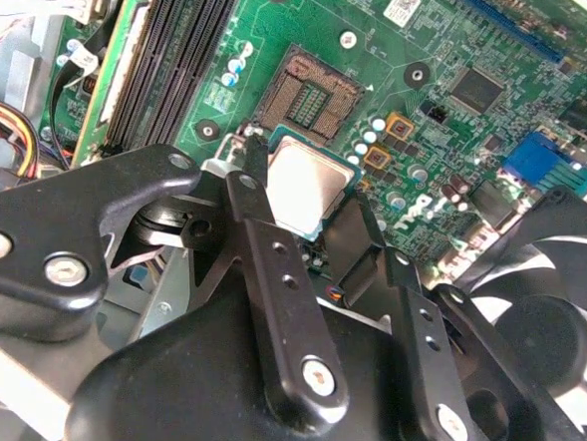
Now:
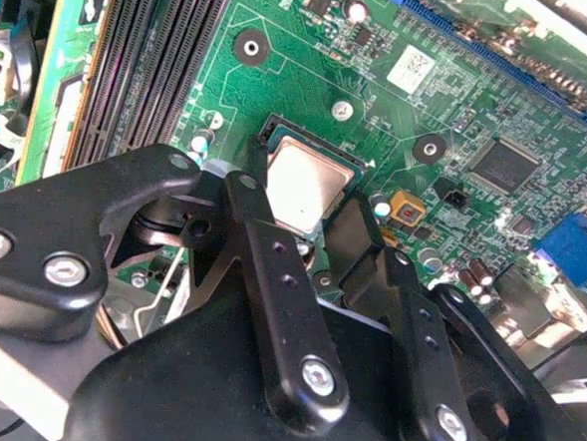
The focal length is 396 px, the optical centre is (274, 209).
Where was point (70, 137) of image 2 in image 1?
[132, 57]
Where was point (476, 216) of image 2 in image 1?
[455, 135]
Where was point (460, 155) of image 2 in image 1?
[441, 80]
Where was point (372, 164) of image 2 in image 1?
[370, 88]
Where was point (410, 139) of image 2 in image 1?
[401, 66]
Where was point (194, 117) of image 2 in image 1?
[230, 46]
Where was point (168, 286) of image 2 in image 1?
hidden
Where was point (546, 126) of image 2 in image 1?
[509, 55]
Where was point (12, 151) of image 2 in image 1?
[83, 69]
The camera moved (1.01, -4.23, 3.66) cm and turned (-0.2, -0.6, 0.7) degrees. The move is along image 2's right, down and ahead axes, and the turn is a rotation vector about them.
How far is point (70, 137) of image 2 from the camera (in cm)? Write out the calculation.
Match in image 1: (132, 57)
Lens distortion: small
With the camera's turn undone = (132, 57) rotated by (0.2, 0.6, -0.7) degrees = (135, 58)
Parallax in y = 58 − 137 = -79 px
Pixels from centre = 58 − 209 = -151 px
Depth = (focal length × move down − pixels from centre × move ahead) / parallax = (396 × (-4.23) − (-151) × 3.66) / (-79) = (-1675.08 − (-552.66)) / (-79) = -1122.42 / (-79) = 14.2 cm
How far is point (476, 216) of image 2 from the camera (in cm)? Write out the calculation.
Match in image 1: (455, 135)
Lens distortion: small
With the camera's turn undone = (455, 135) rotated by (0.2, 0.6, -0.7) degrees = (459, 131)
Parallax in y = 131 − 216 = -85 px
Pixels from centre = 131 − 209 = -78 px
Depth = (focal length × move down − pixels from centre × move ahead) / parallax = (396 × (-4.23) − (-78) × 3.66) / (-85) = (-1675.08 − (-285.48)) / (-85) = -1389.6 / (-85) = 16.3 cm
